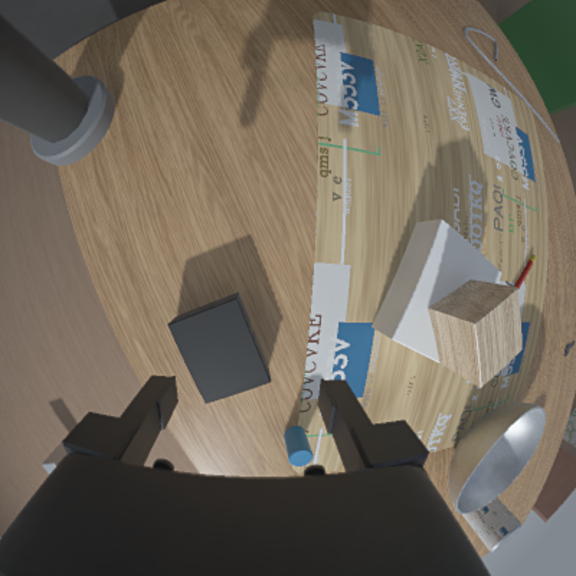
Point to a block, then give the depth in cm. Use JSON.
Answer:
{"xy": [221, 349], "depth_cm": 18.3}

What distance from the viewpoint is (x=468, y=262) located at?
0.195 meters

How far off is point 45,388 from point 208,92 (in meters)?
1.370

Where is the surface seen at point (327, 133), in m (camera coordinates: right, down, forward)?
(0.036, -0.130, 0.203)

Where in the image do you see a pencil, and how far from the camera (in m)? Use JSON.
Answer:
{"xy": [524, 271], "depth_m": 0.249}

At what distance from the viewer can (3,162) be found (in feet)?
2.185

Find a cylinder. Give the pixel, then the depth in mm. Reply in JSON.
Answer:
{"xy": [297, 447], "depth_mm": 198}

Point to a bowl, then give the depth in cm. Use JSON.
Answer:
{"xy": [497, 458], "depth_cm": 26.6}

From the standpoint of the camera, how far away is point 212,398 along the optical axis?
0.613 ft

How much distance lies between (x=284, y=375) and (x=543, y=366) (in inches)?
16.94

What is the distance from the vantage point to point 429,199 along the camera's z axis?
0.224 m

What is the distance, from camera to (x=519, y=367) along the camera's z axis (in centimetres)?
27.6

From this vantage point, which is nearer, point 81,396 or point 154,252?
point 154,252

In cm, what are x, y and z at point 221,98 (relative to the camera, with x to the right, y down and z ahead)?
(-5.2, -16.2, 18.8)

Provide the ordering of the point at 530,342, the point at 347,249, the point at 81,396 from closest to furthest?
the point at 347,249 < the point at 530,342 < the point at 81,396

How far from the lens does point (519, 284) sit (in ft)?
0.810

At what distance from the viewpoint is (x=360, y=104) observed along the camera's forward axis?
0.669 feet

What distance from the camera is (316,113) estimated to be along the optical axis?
201 mm

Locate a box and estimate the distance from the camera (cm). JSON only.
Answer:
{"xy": [428, 282], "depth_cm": 19.0}

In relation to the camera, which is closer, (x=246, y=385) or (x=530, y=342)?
(x=246, y=385)

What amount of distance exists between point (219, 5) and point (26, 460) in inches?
82.56

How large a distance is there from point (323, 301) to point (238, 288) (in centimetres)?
6.9
